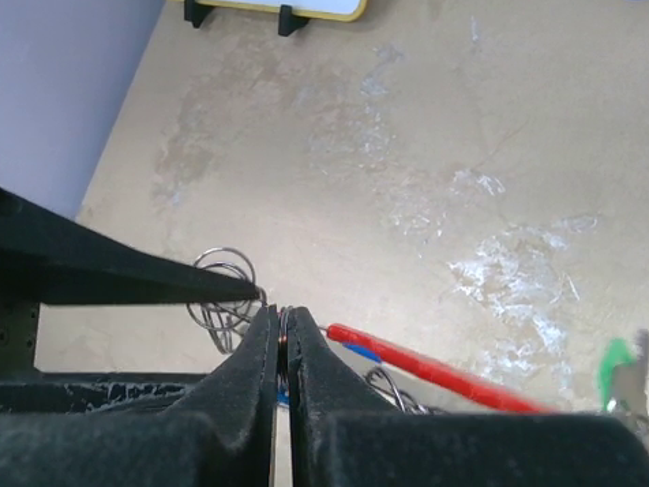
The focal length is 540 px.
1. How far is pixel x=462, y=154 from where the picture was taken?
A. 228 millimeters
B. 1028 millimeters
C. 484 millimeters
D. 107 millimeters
C
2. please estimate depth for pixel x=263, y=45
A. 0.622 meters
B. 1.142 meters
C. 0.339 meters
A
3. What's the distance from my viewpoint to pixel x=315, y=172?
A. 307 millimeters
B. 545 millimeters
B
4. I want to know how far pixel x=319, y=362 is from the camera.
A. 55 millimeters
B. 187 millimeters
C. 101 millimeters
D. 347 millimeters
C
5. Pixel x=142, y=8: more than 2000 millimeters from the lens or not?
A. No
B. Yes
A
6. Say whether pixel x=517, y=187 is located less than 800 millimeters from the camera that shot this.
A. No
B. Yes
B
